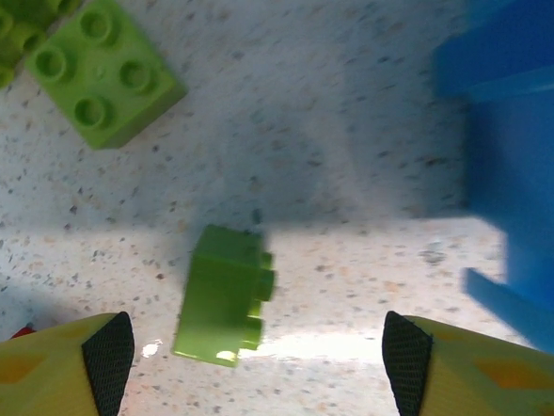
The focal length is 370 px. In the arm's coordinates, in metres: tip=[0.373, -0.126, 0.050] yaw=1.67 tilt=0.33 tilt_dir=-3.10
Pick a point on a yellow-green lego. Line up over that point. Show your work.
Yellow-green lego: at (226, 294)
Spot straight below the gripper: (257, 320)
Error right in the image ≈ -0.008 m
Error up in the image ≈ 0.008 m
Image right, in the arm's axes = (cos(yaw), sin(yaw)) = (cos(1.67), sin(1.67)) = (-0.099, 0.995)
Image up, in the arm's axes = (-sin(yaw), cos(yaw)) = (-0.995, -0.099)
Move = error right × image right + error up × image up = -0.008 × (-0.099, 0.995) + 0.008 × (-0.995, -0.099) = (-0.007, -0.009) m
New position = tip + move = (0.373, -0.126) + (-0.007, -0.009) = (0.366, -0.135) m
Distance to move = √((-0.007)² + (-0.009)²) = 0.011 m
Lined up before the move (within 0.02 m)? 0.011 < 0.02, so yes
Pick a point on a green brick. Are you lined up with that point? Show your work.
Green brick: at (102, 72)
Spot straight below the gripper: (257, 320)
Error right in the image ≈ -0.044 m
Error up in the image ≈ 0.068 m
Image right, in the arm's axes = (cos(yaw), sin(yaw)) = (cos(1.67), sin(1.67)) = (-0.099, 0.995)
Image up, in the arm's axes = (-sin(yaw), cos(yaw)) = (-0.995, -0.099)
Move = error right × image right + error up × image up = -0.044 × (-0.099, 0.995) + 0.068 × (-0.995, -0.099) = (-0.063, -0.051) m
New position = tip + move = (0.373, -0.126) + (-0.063, -0.051) = (0.310, -0.177) m
Distance to move = √((-0.063)² + (-0.051)²) = 0.081 m
Lined up (within 0.02 m)? 0.081 ≥ 0.02, so no
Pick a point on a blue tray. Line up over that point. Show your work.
Blue tray: at (506, 163)
Spot straight below the gripper: (257, 320)
Error right in the image ≈ 0.075 m
Error up in the image ≈ 0.043 m
Image right, in the arm's axes = (cos(yaw), sin(yaw)) = (cos(1.67), sin(1.67)) = (-0.099, 0.995)
Image up, in the arm's axes = (-sin(yaw), cos(yaw)) = (-0.995, -0.099)
Move = error right × image right + error up × image up = 0.075 × (-0.099, 0.995) + 0.043 × (-0.995, -0.099) = (-0.050, 0.070) m
New position = tip + move = (0.373, -0.126) + (-0.050, 0.070) = (0.323, -0.056) m
Distance to move = √((-0.050)² + 0.070²) = 0.086 m
Lined up before the move (within 0.02 m)? 0.086 ≥ 0.02, so no
